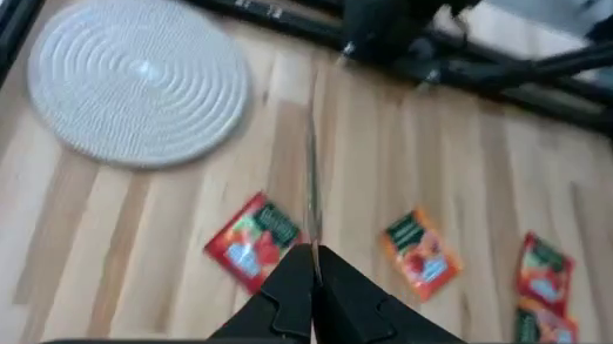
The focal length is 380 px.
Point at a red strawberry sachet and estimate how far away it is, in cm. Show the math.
Position in the image: (249, 247)
Edge pixels: (229, 270), (282, 213)
Size in the image = sqrt((282 - 229)^2 + (270 - 213)^2) = 78 px
Actual size ≈ 7.0 cm
Depth = focal length * actual size / size in the image = 380 * 7.0 / 78 = 34.1 cm
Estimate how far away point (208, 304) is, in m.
0.311
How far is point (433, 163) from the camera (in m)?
0.433
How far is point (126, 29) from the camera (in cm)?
37.8
